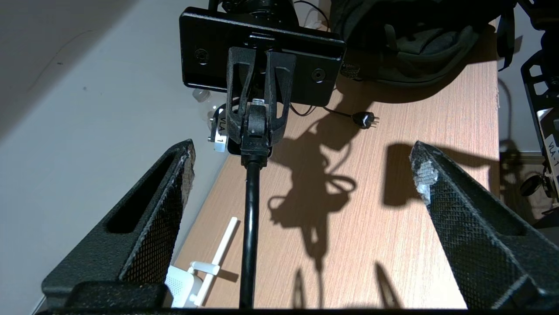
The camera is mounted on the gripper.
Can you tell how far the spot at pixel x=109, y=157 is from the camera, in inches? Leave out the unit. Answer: 20.8
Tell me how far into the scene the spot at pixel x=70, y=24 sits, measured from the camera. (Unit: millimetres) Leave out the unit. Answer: 484
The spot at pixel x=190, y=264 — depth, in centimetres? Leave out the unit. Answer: 55.7
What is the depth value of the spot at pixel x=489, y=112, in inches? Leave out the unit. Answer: 18.0
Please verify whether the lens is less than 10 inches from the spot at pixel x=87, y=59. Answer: No
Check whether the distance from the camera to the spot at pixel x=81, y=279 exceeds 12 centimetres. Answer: No
